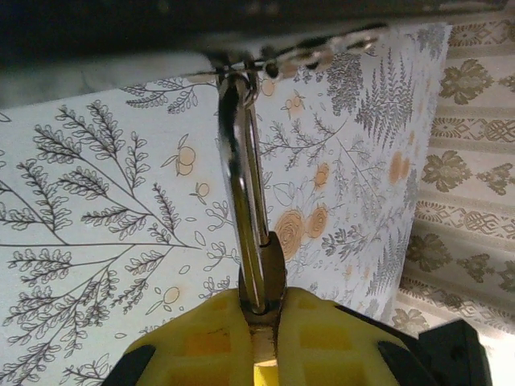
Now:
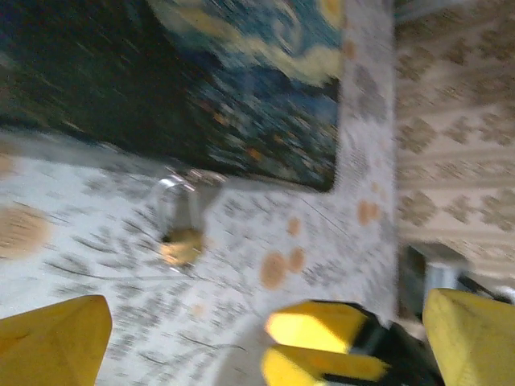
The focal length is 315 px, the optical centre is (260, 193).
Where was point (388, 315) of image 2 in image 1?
[391, 285]
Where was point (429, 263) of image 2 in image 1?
moved
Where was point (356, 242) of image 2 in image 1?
[381, 203]
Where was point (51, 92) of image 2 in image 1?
out of view
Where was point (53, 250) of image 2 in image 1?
out of view
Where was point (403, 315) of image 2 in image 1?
[402, 284]
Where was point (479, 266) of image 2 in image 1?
[504, 245]
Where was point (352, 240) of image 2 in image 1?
[379, 200]
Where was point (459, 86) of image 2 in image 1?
out of view
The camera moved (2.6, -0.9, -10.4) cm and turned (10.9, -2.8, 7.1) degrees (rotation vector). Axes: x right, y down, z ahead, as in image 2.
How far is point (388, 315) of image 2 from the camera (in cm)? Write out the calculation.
In image 1: (391, 285)
Lens distortion: small
Corrected for the turn = (391, 285) rotated by (-10.9, 2.8, -7.1) degrees = (436, 337)
Disparity in x = 436 − 388 = 48 px
Pixels from centre = 436 − 260 = 176 px
Depth = (focal length × move right − pixels from centre × move ahead) / disparity = (315 × 2.6 − 176 × (-10.4)) / 48 = (819 − (-1830.4)) / 48 = 2649.4 / 48 = 55.2 cm
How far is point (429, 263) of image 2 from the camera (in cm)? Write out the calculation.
In image 1: it moved, so can't triangulate
Estimated depth ≈ 17.4 cm
